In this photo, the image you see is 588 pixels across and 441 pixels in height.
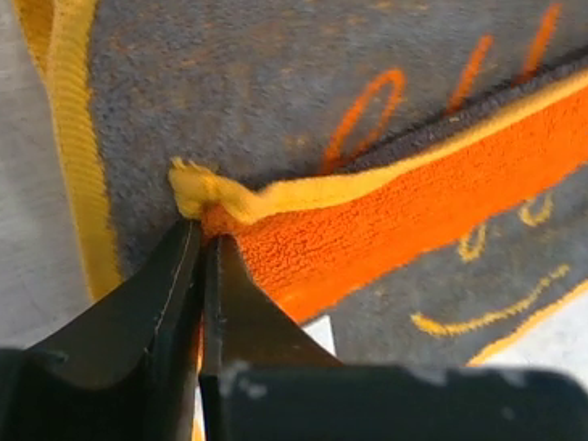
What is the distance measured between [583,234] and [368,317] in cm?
10.0

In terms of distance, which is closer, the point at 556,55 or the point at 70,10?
the point at 70,10

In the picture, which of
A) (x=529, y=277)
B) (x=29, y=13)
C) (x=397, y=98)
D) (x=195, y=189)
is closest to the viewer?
(x=29, y=13)

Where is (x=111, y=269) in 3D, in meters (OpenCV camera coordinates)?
(-0.041, 0.011, 0.139)

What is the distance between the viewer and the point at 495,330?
0.243 metres

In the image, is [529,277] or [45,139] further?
[529,277]

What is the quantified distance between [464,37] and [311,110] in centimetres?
5.1

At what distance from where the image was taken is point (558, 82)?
194mm

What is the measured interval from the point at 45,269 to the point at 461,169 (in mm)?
118

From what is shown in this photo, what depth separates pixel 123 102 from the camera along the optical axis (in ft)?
0.408

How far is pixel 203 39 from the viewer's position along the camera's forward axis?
5.09 inches

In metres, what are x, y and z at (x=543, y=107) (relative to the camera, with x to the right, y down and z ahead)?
(0.073, -0.034, 0.193)

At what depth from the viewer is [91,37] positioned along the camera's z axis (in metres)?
0.115

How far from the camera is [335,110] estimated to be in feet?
0.517

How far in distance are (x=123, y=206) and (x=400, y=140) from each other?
7.7cm

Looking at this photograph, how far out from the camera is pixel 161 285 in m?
0.103

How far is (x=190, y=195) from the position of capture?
14.0cm

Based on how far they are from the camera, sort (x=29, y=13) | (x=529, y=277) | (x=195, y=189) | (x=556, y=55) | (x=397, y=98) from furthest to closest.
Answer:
(x=529, y=277)
(x=556, y=55)
(x=397, y=98)
(x=195, y=189)
(x=29, y=13)

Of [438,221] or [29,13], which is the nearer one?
[29,13]

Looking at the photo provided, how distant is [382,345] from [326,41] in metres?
0.105

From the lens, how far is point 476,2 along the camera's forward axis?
16.8cm

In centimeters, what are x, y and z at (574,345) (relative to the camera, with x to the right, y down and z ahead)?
(12.1, 5.4, 29.4)
